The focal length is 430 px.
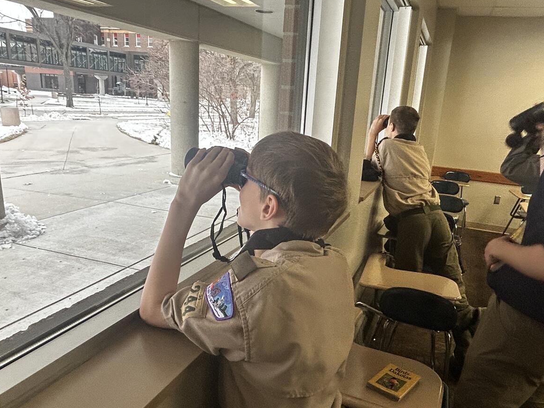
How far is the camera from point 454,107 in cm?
560

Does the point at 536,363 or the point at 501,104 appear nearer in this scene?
the point at 536,363

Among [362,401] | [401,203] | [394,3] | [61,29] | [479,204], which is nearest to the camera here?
[61,29]

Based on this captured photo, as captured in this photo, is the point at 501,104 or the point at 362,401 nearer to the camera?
the point at 362,401

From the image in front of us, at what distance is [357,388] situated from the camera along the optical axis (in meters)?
1.24

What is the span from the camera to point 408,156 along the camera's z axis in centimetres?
255

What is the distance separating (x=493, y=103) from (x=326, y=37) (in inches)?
179

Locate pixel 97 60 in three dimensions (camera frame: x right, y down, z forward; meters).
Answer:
(-0.32, -0.26, 0.85)

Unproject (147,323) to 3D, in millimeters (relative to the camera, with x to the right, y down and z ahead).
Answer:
(-281, 273, 990)

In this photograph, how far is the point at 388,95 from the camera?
3620 millimetres

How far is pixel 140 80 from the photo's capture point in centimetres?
99

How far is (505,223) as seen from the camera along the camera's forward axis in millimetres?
5648

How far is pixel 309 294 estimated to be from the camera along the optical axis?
2.69 ft

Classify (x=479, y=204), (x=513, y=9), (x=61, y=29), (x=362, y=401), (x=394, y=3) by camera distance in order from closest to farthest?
(x=61, y=29)
(x=362, y=401)
(x=394, y=3)
(x=513, y=9)
(x=479, y=204)

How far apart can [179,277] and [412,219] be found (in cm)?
183

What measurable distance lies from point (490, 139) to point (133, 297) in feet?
18.3

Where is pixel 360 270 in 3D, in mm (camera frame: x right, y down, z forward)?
(565, 427, 2714)

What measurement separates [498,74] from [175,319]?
226 inches

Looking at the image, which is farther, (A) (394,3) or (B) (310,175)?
(A) (394,3)

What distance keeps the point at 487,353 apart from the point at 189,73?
123cm

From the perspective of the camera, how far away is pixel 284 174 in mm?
873

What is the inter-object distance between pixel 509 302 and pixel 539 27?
5.12m

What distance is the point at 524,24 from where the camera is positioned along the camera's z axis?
5.14 meters
